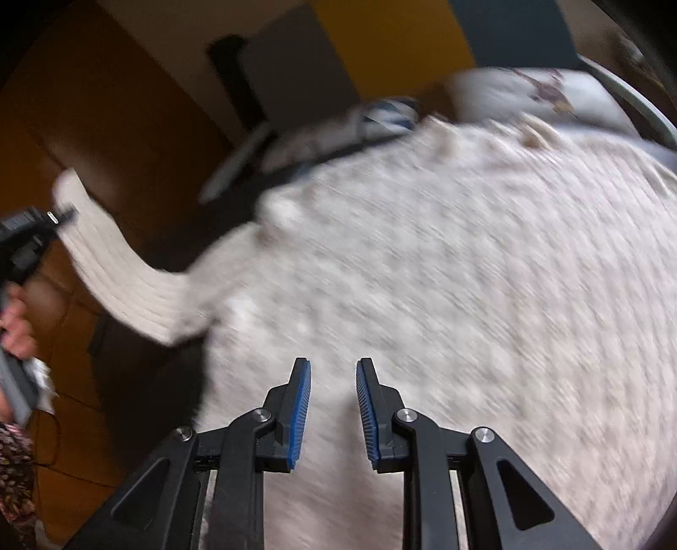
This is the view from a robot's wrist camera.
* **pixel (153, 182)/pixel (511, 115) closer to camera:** pixel (511, 115)
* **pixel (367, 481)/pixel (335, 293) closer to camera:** pixel (367, 481)
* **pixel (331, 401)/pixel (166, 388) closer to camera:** pixel (331, 401)
